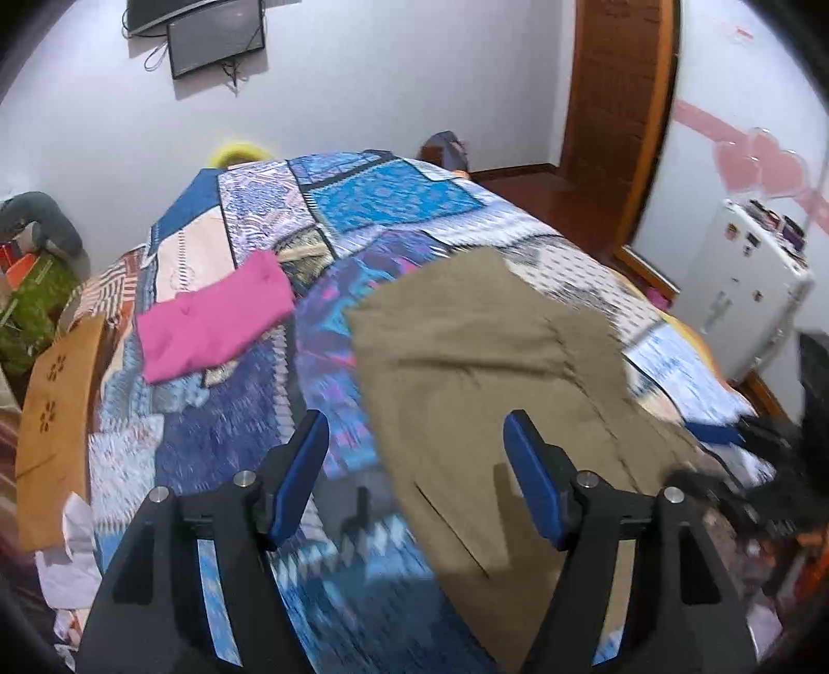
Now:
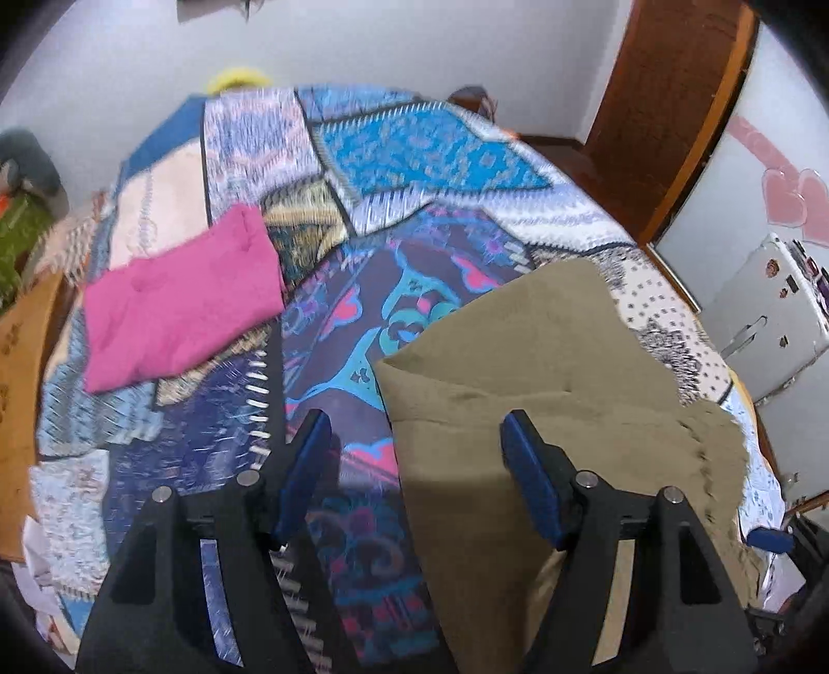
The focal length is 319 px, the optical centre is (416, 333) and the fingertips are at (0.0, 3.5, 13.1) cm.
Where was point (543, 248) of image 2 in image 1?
[465, 246]
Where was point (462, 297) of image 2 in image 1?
[396, 277]
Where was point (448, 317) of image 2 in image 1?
[385, 286]
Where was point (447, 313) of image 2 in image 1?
[385, 285]
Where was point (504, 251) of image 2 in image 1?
[431, 251]
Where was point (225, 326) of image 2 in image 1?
[253, 328]
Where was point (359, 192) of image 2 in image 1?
[339, 232]
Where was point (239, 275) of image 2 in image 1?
[261, 295]
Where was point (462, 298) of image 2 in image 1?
[396, 277]
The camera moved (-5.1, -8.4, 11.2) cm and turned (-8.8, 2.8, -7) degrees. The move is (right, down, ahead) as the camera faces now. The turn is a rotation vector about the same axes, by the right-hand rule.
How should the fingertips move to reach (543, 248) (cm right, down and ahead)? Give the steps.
Match in image 1: (465, 246)
Lens distortion: too large to triangulate
Estimated depth ≈ 25.1 cm
Right of the camera ≈ 10.9 cm
Down from the camera ≈ -7.3 cm
From the fingertips = (right, down, depth) − fingertips = (10.9, -7.3, 25.1) − (0.0, 3.5, 13.1) = (10.9, -10.8, 12.0) cm
Between the fingers? no
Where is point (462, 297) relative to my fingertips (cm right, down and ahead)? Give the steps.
Match in image 1: (396, 277)
Lens distortion: small
Corrected for the turn = (396, 277) rotated by (8.8, -2.8, 7) degrees = (390, 221)
Parallax in y = 221 − 297 = -76 px
Pixels from centre = 221 − 333 = -112 px
Depth = (focal length × move down − pixels from centre × move ahead) / parallax = (319 × (-8.4) − (-112) × 11.2) / (-76) = (-2679.6 − (-1254.4)) / (-76) = -1425.2 / (-76) = 18.8 cm
Right of the camera = (x − centre x) × depth / focal length = (462 − 416) × 18.8 / 319 = 2.7 cm
Down from the camera = (y − centre y) × depth / focal length = (297 − 333) × 18.8 / 319 = -2.1 cm
From the fingertips = (right, down, depth) − fingertips = (2.7, -2.1, 18.8) − (0.0, 3.5, 13.1) = (2.7, -5.6, 5.7) cm
Between the fingers? no
